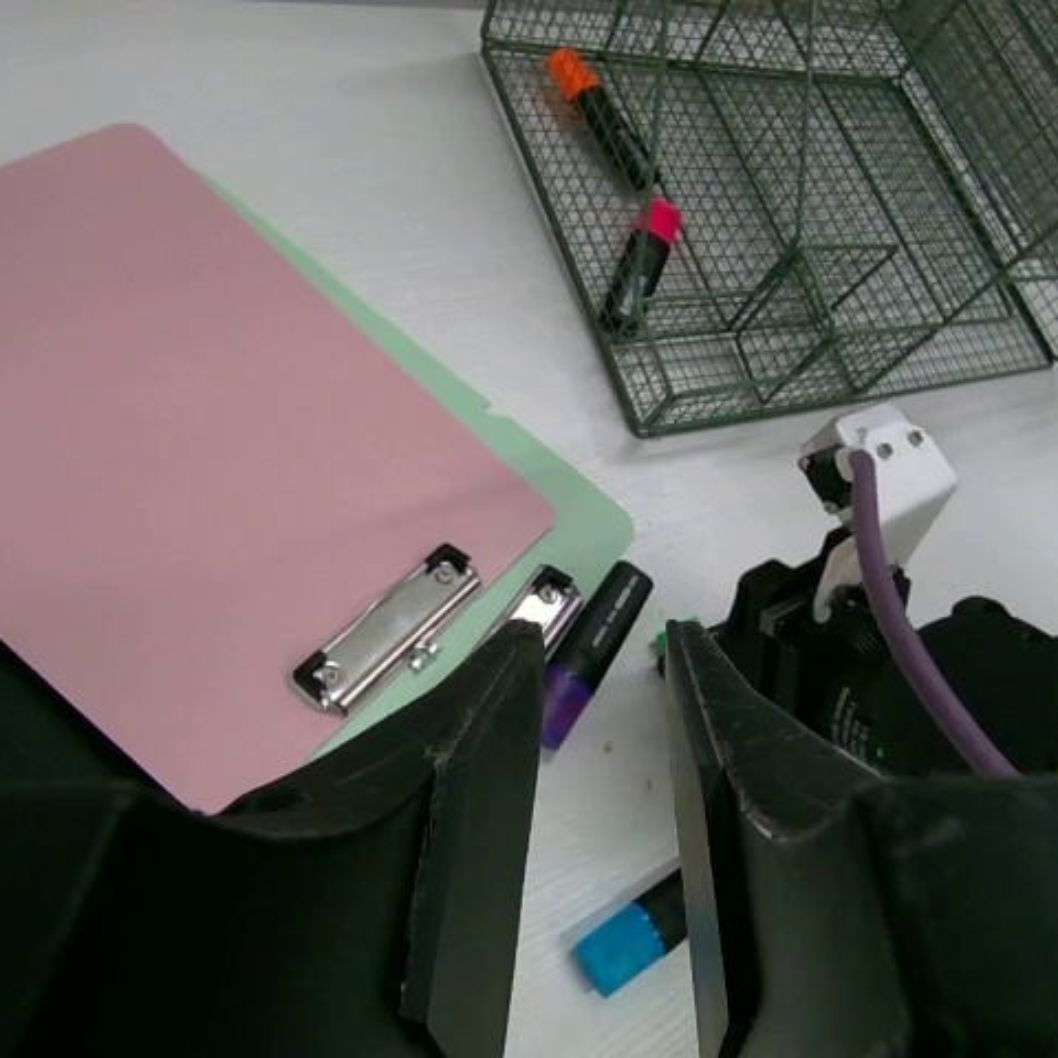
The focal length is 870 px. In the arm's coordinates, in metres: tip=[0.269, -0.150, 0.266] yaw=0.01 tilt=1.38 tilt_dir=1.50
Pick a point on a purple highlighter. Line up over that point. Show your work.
Purple highlighter: pixel (578, 666)
Spot straight below the gripper: (395, 839)
Gap right in the picture: about 0.075 m
Gap up in the picture: about 0.081 m
Picture right, in the arm's axes = (cos(yaw), sin(yaw)) = (cos(0.01), sin(0.01)) = (1.000, 0.010)
Picture up, in the arm's axes = (-sin(yaw), cos(yaw)) = (-0.010, 1.000)
Move = gap right * picture right + gap up * picture up = 0.075 * (1.000, 0.010) + 0.081 * (-0.010, 1.000) = (0.074, 0.082) m
Target = tip + move = (0.269, -0.150) + (0.074, 0.082) = (0.343, -0.068) m
Length of the move = sqrt(0.074^2 + 0.082^2) = 0.110 m
Already lined up (within 0.02 m)? 0.110 >= 0.02, so no
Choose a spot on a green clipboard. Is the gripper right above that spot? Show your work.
Green clipboard: pixel (589, 534)
Spot straight below the gripper: (395, 839)
Gap right in the picture: about 0.082 m
Gap up in the picture: about 0.159 m
Picture right, in the arm's axes = (cos(yaw), sin(yaw)) = (cos(0.01), sin(0.01)) = (1.000, 0.010)
Picture up, in the arm's axes = (-sin(yaw), cos(yaw)) = (-0.010, 1.000)
Move = gap right * picture right + gap up * picture up = 0.082 * (1.000, 0.010) + 0.159 * (-0.010, 1.000) = (0.080, 0.160) m
Target = tip + move = (0.269, -0.150) + (0.080, 0.160) = (0.349, 0.010) m
Length of the move = sqrt(0.080^2 + 0.160^2) = 0.179 m
Lined up (within 0.02 m)? 0.179 >= 0.02, so no
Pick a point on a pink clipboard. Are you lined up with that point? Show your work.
Pink clipboard: pixel (181, 468)
Spot straight below the gripper: (395, 839)
Gap right in the picture: about -0.113 m
Gap up in the picture: about 0.151 m
Picture right, in the arm's axes = (cos(yaw), sin(yaw)) = (cos(0.01), sin(0.01)) = (1.000, 0.010)
Picture up, in the arm's axes = (-sin(yaw), cos(yaw)) = (-0.010, 1.000)
Move = gap right * picture right + gap up * picture up = -0.113 * (1.000, 0.010) + 0.151 * (-0.010, 1.000) = (-0.115, 0.150) m
Target = tip + move = (0.269, -0.150) + (-0.115, 0.150) = (0.154, 0.000) m
Length of the move = sqrt((-0.115)^2 + 0.150^2) = 0.189 m
Lined up (within 0.02 m)? 0.189 >= 0.02, so no
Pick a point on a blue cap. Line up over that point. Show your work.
Blue cap: pixel (622, 946)
Spot straight below the gripper: (395, 839)
Gap right in the picture: about 0.101 m
Gap up in the picture: about -0.040 m
Picture right, in the arm's axes = (cos(yaw), sin(yaw)) = (cos(0.01), sin(0.01)) = (1.000, 0.010)
Picture up, in the arm's axes = (-sin(yaw), cos(yaw)) = (-0.010, 1.000)
Move = gap right * picture right + gap up * picture up = 0.101 * (1.000, 0.010) + (-0.040) * (-0.010, 1.000) = (0.101, -0.039) m
Target = tip + move = (0.269, -0.150) + (0.101, -0.039) = (0.370, -0.189) m
Length of the move = sqrt(0.101^2 + (-0.039)^2) = 0.108 m
Already lined up (within 0.02 m)? 0.108 >= 0.02, so no
